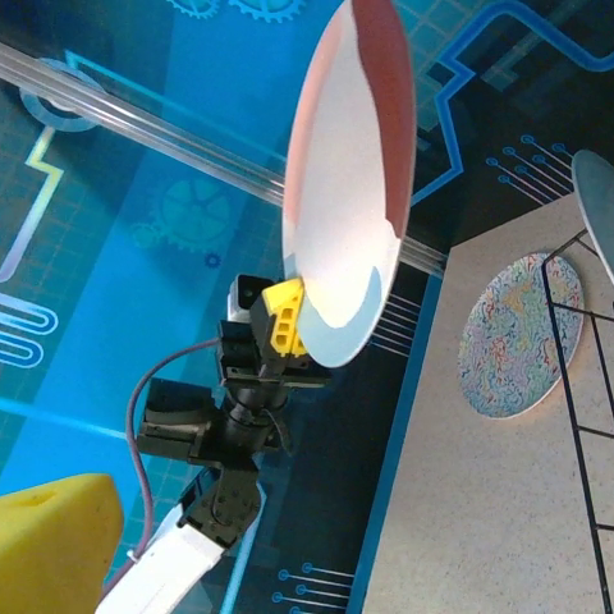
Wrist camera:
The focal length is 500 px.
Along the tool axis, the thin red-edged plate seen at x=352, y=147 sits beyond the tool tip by 293 millimetres.
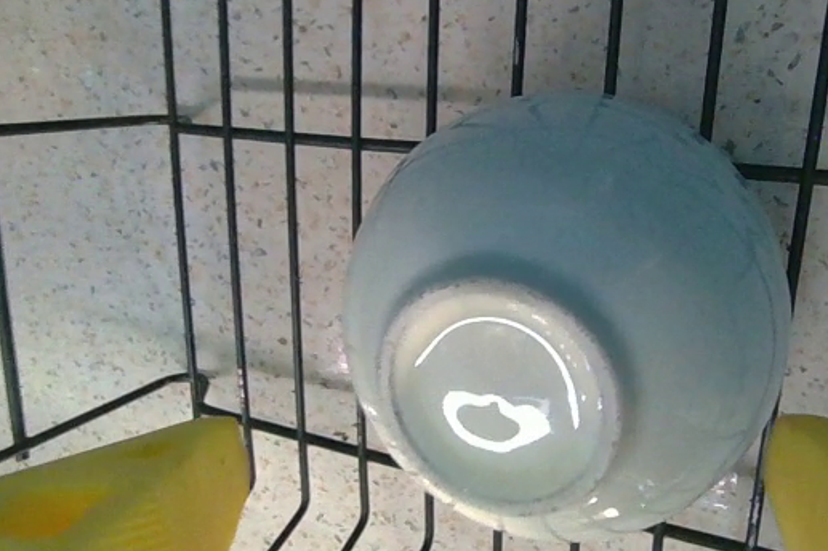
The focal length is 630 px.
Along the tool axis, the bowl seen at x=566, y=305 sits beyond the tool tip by 26 millimetres.
